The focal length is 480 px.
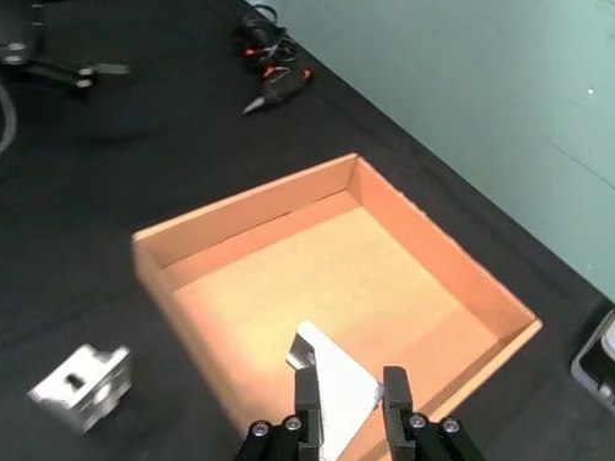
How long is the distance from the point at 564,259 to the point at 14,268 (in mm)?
721

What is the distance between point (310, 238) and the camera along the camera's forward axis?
15.34 inches

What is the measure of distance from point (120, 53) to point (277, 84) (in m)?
0.177

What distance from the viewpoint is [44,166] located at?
1.261 feet

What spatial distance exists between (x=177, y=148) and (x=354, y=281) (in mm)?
201

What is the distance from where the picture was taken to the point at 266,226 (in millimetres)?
389

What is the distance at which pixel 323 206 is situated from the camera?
42.0cm

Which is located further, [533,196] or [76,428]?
[533,196]

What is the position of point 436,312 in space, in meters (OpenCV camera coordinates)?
(0.098, 0.063, 0.367)

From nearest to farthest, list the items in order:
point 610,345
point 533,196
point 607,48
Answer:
point 610,345 < point 607,48 < point 533,196

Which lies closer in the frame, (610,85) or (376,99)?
(610,85)

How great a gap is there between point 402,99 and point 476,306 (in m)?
0.593

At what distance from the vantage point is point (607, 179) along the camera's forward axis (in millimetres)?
641

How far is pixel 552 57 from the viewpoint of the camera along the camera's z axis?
2.098 feet

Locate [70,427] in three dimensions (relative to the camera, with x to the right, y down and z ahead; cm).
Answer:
(-12.9, 10.7, 26.3)

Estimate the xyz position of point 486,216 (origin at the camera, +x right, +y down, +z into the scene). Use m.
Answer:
(0.172, -0.014, 0.458)

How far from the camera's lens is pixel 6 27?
0.304 meters

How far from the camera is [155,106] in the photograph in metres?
0.466

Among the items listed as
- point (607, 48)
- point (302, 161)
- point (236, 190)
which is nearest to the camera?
point (236, 190)

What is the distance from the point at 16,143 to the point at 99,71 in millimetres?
125

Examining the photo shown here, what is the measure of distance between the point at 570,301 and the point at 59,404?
15.27 inches

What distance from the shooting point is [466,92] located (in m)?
0.763

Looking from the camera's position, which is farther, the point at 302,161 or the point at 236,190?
the point at 302,161
